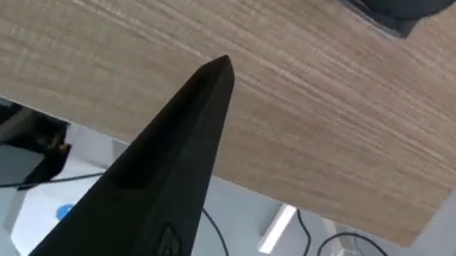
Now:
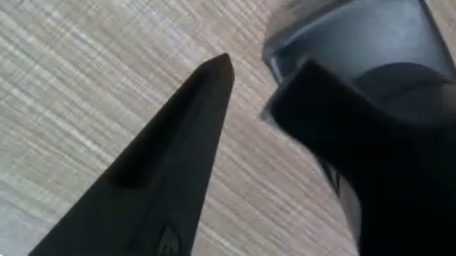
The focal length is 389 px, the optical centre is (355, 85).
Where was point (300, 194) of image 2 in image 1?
out of view
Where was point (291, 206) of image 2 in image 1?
[246, 3]
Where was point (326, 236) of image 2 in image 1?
[289, 29]
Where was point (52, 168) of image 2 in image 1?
out of view
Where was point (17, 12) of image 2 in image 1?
out of view
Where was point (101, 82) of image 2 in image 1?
out of view
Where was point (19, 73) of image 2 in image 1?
out of view
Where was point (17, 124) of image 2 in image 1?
out of view
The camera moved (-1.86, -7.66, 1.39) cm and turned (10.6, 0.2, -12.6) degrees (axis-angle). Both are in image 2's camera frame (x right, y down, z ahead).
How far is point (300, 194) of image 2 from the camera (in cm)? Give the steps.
Same point in image 1: out of view, so can't triangulate
Depth by eye ≈ 19.1 cm
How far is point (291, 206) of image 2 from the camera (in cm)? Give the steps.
Same point in image 1: (246, 3)
Lens distortion: small
Without the rotation = (246, 3) rotated by (-10.6, -0.2, 12.6) degrees = (260, 54)
Shift in y = 54 - 206 = -152 px
Pixels from centre = 54 - 85 = -31 px
Depth = (focal length × move down - pixels from centre × move ahead) / shift = (389 × (-7.66) - (-31) × 1.39) / (-152) = (-2979.74 - (-43.09)) / (-152) = -2936.65 / (-152) = 19.3 cm
